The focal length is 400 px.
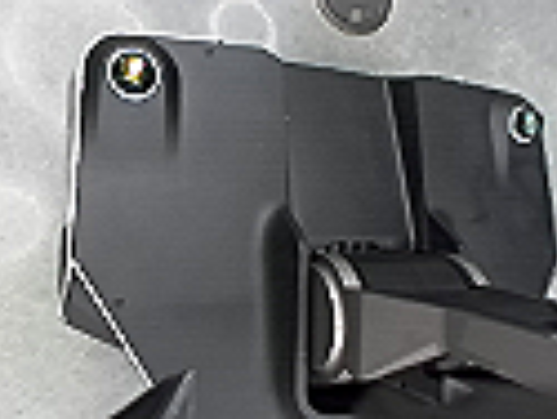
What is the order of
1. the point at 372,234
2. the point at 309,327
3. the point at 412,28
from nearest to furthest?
1. the point at 309,327
2. the point at 372,234
3. the point at 412,28

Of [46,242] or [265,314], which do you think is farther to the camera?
[46,242]

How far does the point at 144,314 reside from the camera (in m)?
0.389

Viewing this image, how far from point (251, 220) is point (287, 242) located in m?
0.046

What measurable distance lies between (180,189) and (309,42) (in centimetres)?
54.6

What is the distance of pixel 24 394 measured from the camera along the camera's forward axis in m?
0.634

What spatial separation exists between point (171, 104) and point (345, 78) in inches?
10.63

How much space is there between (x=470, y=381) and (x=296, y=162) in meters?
0.297

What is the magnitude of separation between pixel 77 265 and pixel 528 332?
1.191ft

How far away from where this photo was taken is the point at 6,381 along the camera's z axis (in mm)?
625

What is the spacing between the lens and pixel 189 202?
1.384 feet

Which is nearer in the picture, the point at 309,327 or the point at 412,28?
the point at 309,327

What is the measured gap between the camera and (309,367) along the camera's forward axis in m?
0.401

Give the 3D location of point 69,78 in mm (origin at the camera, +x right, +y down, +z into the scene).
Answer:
(-354, -222, 658)

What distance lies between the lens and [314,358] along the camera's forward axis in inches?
15.52

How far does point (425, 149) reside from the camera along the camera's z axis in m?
0.555

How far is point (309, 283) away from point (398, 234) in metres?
0.192

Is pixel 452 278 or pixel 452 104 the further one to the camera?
pixel 452 104

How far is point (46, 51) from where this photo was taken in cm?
64.7

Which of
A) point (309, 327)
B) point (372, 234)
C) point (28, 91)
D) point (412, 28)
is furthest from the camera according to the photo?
point (412, 28)

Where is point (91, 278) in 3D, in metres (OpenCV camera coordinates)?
(-0.182, 0.067, 0.381)

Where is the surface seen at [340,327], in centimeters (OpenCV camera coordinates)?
(5.6, 10.7, 37.2)

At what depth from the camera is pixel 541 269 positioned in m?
0.598
